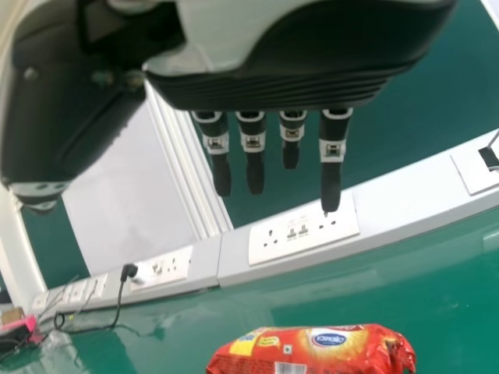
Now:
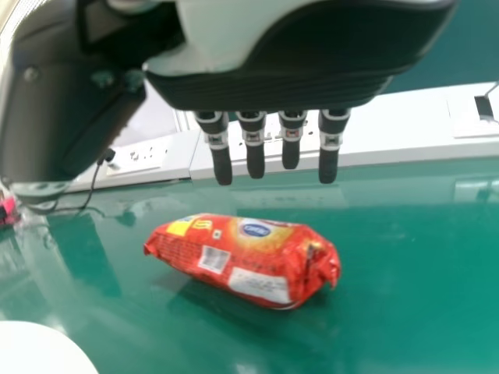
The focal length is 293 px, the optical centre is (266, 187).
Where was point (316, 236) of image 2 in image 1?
[387, 331]
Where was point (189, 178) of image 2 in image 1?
[218, 285]
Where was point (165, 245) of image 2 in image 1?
[230, 366]
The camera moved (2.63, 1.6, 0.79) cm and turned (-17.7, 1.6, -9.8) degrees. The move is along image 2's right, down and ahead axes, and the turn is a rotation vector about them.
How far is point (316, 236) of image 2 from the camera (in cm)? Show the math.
Match in image 1: (387, 331)
Lens distortion: too large to triangulate
Depth ≈ 16.1 cm
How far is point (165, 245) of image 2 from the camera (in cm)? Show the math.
Match in image 1: (230, 366)
Lens distortion: too large to triangulate
Depth ≈ 20.2 cm
